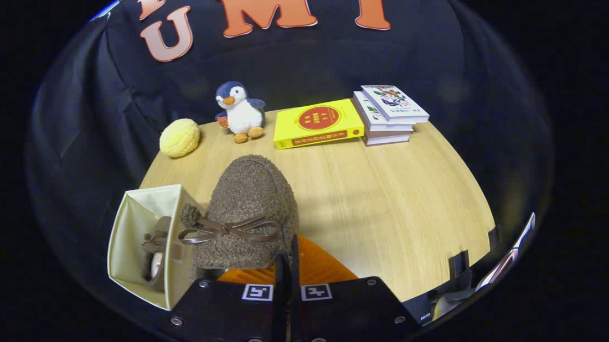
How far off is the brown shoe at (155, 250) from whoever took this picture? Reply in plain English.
In this image, the depth of the brown shoe at (155, 250) is roughly 28.3 cm.
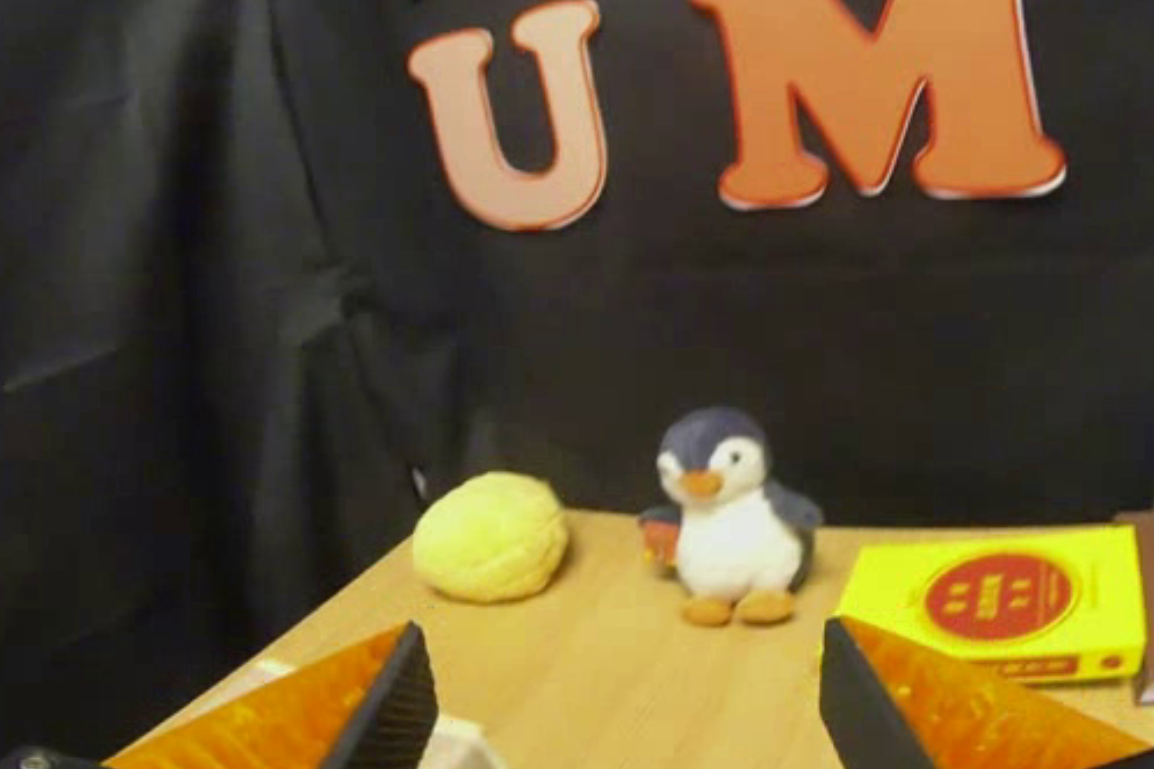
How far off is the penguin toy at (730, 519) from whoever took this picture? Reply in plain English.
In this image, the depth of the penguin toy at (730, 519) is roughly 67.4 cm.
